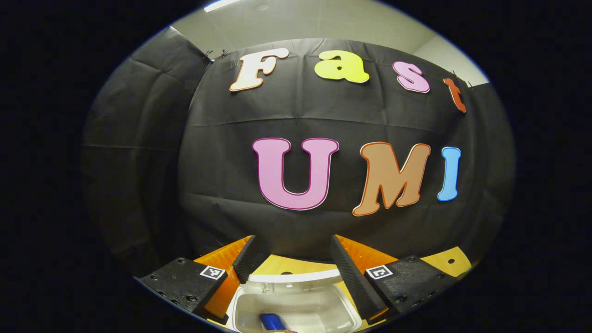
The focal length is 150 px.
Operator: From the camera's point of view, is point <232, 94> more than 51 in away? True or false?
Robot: false
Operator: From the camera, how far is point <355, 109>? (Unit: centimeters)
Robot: The camera is 46.8 cm from point <355, 109>.
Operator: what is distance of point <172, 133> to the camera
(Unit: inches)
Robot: 17.9 in or so.
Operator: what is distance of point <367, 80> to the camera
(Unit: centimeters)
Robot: The depth is 44.8 cm.
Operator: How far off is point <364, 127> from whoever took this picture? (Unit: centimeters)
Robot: Roughly 46.5 cm from the viewpoint.
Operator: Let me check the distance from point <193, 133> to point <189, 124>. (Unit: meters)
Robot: My estimate is 0.058 m.
